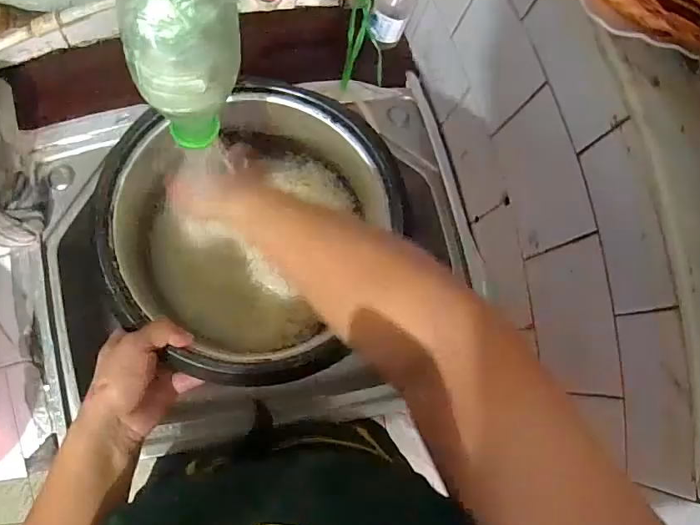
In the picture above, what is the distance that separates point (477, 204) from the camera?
2.335ft

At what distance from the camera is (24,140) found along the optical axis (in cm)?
63.8

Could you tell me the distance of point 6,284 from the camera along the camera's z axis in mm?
585

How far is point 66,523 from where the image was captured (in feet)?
0.95

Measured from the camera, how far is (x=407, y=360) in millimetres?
284

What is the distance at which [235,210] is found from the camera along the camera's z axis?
38.4 cm

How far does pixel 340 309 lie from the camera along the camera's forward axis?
31.8 centimetres

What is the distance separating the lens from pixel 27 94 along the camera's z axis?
0.65 meters
